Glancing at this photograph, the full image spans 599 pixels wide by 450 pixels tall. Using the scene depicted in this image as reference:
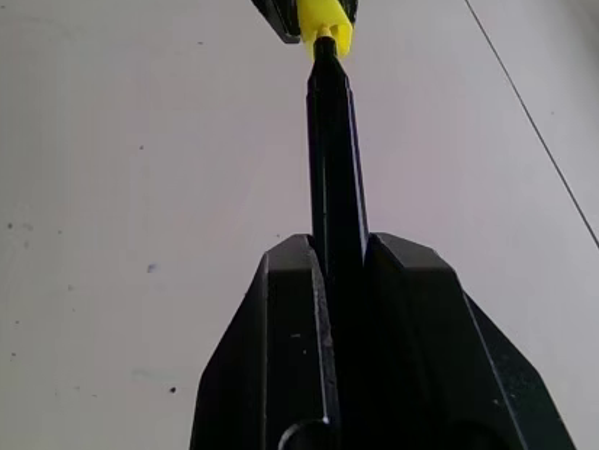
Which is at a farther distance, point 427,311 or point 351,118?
point 351,118

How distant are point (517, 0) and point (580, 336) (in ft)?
0.75

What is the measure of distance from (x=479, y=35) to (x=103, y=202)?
0.24 meters

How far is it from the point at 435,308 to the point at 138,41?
258mm

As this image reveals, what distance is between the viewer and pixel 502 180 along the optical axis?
29.3cm

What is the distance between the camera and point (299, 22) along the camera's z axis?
4.89 inches

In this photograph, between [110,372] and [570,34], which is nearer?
[110,372]

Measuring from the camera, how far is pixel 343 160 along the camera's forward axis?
10.1 centimetres

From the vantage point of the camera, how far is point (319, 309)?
0.235 ft

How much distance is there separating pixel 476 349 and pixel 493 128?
10.53 inches

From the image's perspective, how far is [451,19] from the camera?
0.35 metres

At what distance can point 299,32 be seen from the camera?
125mm

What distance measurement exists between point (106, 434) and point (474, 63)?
0.903 ft

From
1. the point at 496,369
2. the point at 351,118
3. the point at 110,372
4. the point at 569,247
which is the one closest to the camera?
the point at 496,369

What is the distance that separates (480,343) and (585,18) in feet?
1.27

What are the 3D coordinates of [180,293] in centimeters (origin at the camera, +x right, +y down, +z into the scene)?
(-4.6, 2.7, 22.0)

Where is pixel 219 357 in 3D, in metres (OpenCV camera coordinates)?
(-0.009, 0.016, 0.067)

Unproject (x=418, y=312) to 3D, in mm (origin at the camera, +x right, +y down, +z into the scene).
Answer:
(14, 10, 68)

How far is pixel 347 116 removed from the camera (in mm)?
106

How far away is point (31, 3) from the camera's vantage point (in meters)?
0.28

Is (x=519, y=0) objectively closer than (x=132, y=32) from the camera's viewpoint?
No

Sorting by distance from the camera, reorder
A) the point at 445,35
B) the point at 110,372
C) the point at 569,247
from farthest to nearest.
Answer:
the point at 445,35, the point at 569,247, the point at 110,372

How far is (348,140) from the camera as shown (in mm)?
104
